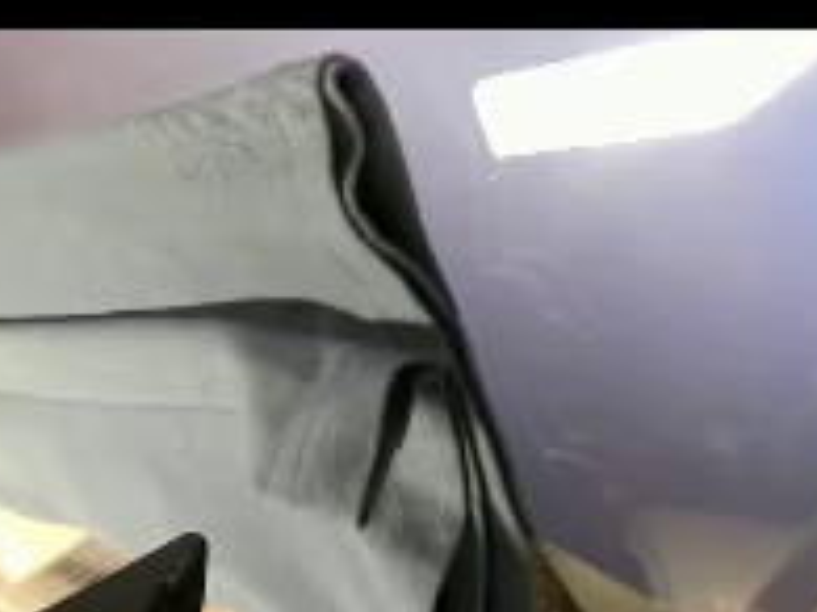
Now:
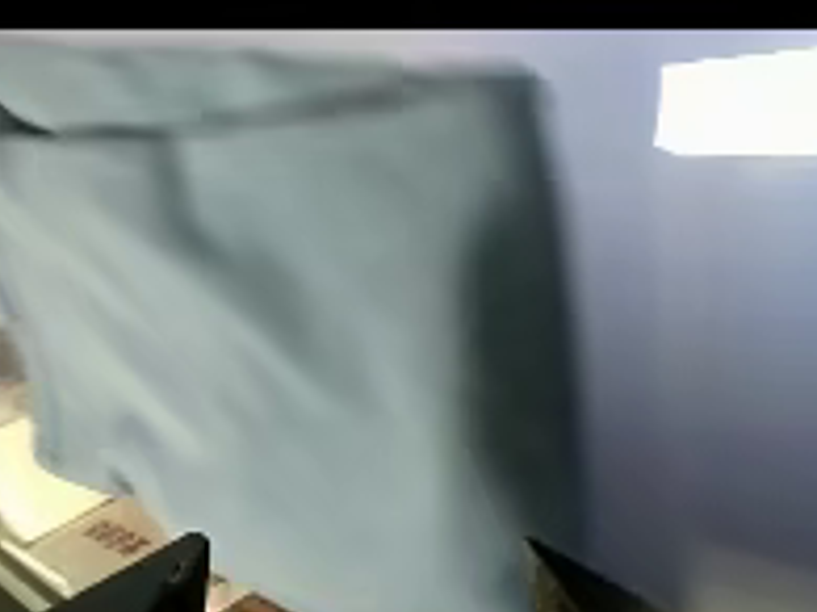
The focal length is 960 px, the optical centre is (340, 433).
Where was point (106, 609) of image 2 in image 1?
on the gripper
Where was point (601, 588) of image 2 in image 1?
on the gripper
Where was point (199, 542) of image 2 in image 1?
on the gripper
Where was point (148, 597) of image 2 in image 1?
on the gripper
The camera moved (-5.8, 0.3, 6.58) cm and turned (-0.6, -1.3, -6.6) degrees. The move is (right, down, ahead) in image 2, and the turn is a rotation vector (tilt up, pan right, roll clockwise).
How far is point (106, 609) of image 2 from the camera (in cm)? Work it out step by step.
In image 1: it moves with the camera, so can't triangulate
Estimated depth ≈ 15.5 cm
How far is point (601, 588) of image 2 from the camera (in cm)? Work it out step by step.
In image 1: it moves with the camera, so can't triangulate
Estimated depth ≈ 16.8 cm
